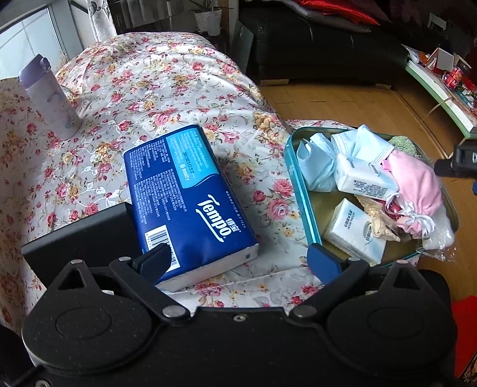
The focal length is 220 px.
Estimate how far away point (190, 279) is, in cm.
18.2
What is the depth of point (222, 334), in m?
0.052
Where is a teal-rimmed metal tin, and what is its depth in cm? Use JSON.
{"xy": [294, 176], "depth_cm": 25.5}
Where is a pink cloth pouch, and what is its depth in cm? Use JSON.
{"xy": [417, 185], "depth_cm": 19.4}
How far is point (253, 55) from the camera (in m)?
0.886
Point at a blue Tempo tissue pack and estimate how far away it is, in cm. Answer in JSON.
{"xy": [188, 196], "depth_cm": 19.1}
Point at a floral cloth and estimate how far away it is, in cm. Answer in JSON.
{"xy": [167, 80], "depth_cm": 39.3}
